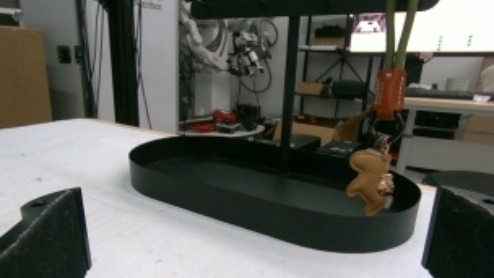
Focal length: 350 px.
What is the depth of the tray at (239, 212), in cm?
30.5
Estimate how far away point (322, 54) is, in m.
3.19
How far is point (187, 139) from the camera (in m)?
0.46
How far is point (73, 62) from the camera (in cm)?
228.9
